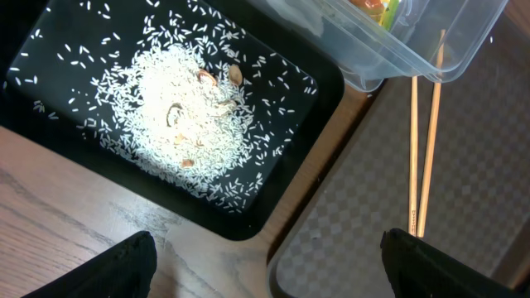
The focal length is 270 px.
Question: Does the TCP fall short of the black tray at (236, 226) after 200 millimeters along its heading? (Y/N)
Answer: N.

Question: Operator question: is the black tray at (236, 226) on the right of the gripper? (Y/N)
Answer: N.

